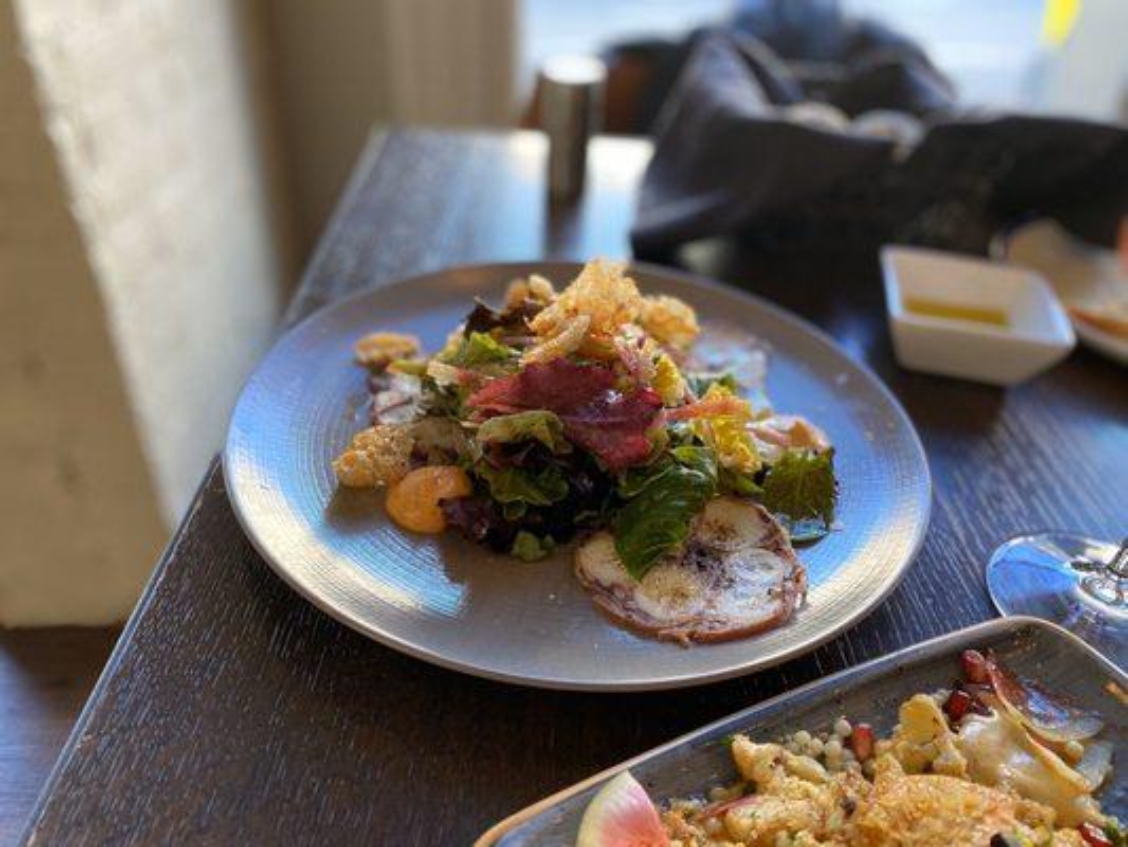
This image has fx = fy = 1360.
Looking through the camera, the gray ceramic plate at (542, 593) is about 48 centimeters away.
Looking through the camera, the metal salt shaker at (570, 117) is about 83 centimeters away.
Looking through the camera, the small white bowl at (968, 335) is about 65 centimeters away.
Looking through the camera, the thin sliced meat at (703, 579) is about 49 centimeters away.
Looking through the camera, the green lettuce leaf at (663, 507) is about 50 centimeters away.
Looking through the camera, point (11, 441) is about 80 centimeters away.
